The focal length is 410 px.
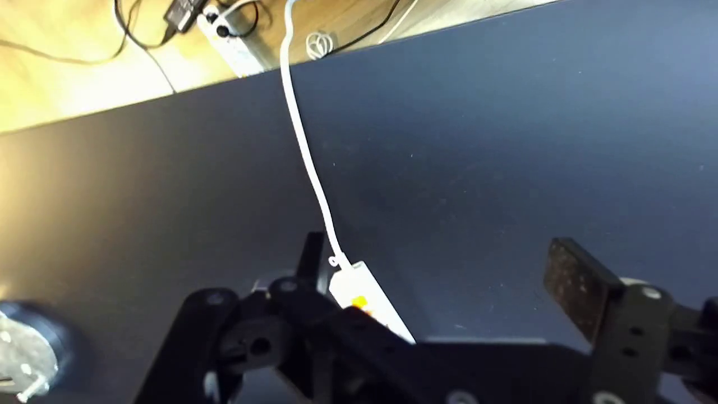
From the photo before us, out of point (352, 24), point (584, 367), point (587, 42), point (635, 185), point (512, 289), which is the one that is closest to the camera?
point (584, 367)

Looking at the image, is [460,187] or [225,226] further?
[225,226]

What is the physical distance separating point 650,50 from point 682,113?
0.270 feet

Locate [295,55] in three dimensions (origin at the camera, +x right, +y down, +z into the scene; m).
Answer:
(-0.235, -0.530, 1.469)

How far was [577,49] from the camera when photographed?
0.45m

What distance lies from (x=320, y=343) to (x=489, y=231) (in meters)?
0.48

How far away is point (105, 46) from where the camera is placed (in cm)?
164.8

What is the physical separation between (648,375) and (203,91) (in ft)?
1.73

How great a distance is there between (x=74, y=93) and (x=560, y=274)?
2.10m

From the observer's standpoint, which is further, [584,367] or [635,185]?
[635,185]

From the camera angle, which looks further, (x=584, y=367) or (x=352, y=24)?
(x=352, y=24)

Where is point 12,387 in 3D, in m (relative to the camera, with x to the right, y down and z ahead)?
(-0.580, 0.305, 0.686)

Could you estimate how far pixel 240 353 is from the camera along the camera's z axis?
0.11m

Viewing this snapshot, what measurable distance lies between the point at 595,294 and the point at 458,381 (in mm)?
79

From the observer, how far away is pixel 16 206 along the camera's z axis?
596 millimetres

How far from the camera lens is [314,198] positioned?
0.54m

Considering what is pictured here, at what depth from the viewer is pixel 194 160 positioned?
1.775 ft

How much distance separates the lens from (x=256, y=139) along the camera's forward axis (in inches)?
20.50

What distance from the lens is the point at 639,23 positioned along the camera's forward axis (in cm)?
43.4

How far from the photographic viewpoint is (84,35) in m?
1.64

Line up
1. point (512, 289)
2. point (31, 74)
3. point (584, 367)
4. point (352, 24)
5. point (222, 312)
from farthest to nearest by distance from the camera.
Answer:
1. point (31, 74)
2. point (352, 24)
3. point (512, 289)
4. point (222, 312)
5. point (584, 367)

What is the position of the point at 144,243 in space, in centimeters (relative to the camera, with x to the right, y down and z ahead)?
(-31.4, 5.6, 59.7)

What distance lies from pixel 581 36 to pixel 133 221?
24.16 inches
